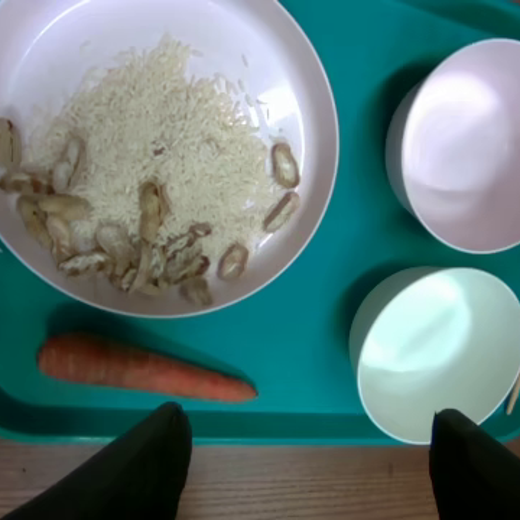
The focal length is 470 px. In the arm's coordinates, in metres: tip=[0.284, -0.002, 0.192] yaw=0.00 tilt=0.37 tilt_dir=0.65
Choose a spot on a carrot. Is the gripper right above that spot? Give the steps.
Carrot: pixel (87, 360)
Where the gripper would land: (214, 246)
Error right in the image ≈ -0.071 m
Error up in the image ≈ -0.055 m
Image right, in the arm's axes = (cos(yaw), sin(yaw)) = (cos(0.00), sin(0.00)) = (1.000, 0.000)
Image up, in the arm's axes = (-sin(yaw), cos(yaw)) = (0.000, 1.000)
Move = error right × image right + error up × image up = -0.071 × (1.000, 0.000) + (-0.055) × (0.000, 1.000) = (-0.071, -0.055) m
Target = tip + move = (0.284, -0.002) + (-0.071, -0.055) = (0.213, -0.057) m
Distance to move = √((-0.071)² + (-0.055)²) = 0.090 m
Lined up (within 0.02 m)? 0.090 ≥ 0.02, so no
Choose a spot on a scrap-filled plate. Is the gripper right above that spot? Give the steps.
Scrap-filled plate: pixel (87, 67)
Where the gripper would land: (214, 246)
Error right in the image ≈ -0.059 m
Error up in the image ≈ 0.095 m
Image right, in the arm's axes = (cos(yaw), sin(yaw)) = (cos(0.00), sin(0.00)) = (1.000, 0.000)
Image up, in the arm's axes = (-sin(yaw), cos(yaw)) = (0.000, 1.000)
Move = error right × image right + error up × image up = -0.059 × (1.000, 0.000) + 0.095 × (0.000, 1.000) = (-0.059, 0.095) m
Target = tip + move = (0.284, -0.002) + (-0.059, 0.095) = (0.225, 0.093) m
Distance to move = √((-0.059)² + 0.095²) = 0.112 m
Lined up (within 0.02 m)? 0.112 ≥ 0.02, so no
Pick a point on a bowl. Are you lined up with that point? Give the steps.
Bowl: pixel (486, 116)
Where the gripper would land: (214, 246)
Error right in the image ≈ 0.173 m
Error up in the image ≈ 0.077 m
Image right, in the arm's axes = (cos(yaw), sin(yaw)) = (cos(0.00), sin(0.00)) = (1.000, 0.000)
Image up, in the arm's axes = (-sin(yaw), cos(yaw)) = (0.000, 1.000)
Move = error right × image right + error up × image up = 0.173 × (1.000, 0.000) + 0.077 × (0.000, 1.000) = (0.173, 0.077) m
Target = tip + move = (0.284, -0.002) + (0.173, 0.077) = (0.457, 0.075) m
Distance to move = √(0.173² + 0.077²) = 0.189 m
Lined up (within 0.02 m)? 0.189 ≥ 0.02, so no
